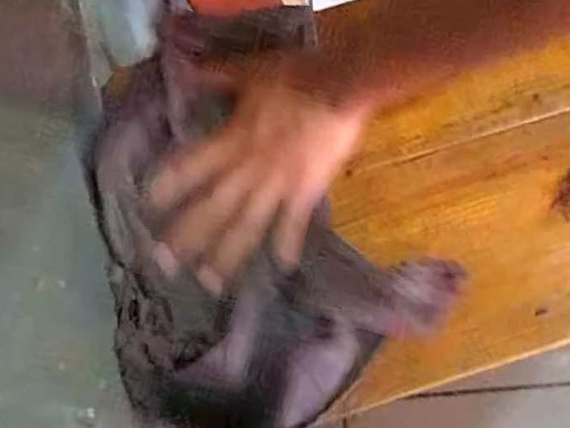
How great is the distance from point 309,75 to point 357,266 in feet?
0.469

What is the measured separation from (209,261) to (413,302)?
146mm

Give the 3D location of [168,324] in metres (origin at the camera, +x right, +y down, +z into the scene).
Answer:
(-0.078, 0.074, 0.461)

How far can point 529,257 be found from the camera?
46.1cm

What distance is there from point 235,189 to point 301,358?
126mm

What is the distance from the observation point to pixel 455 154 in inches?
19.22

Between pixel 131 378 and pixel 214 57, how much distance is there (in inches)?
9.46

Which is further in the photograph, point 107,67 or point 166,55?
point 107,67

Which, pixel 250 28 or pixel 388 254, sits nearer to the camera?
pixel 388 254

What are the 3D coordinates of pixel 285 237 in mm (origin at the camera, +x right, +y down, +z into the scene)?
(1, 16, 474)

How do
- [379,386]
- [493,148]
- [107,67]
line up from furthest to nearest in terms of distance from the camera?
[107,67]
[493,148]
[379,386]

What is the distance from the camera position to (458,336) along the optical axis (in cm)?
44.8

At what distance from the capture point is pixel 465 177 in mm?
483

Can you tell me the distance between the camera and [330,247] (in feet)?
1.550

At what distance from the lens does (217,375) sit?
0.435 meters

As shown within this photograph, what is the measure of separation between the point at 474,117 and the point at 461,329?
16.0 cm

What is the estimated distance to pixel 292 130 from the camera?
1.530 ft

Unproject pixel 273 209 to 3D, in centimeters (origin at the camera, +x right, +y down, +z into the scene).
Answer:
(-0.8, -0.3, 47.4)

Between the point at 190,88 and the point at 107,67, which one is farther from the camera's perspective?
the point at 107,67

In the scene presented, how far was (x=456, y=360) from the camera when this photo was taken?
1.449ft

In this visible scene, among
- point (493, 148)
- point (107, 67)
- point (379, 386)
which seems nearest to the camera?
point (379, 386)

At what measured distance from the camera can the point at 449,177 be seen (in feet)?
1.590

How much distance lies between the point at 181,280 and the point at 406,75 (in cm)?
21.3
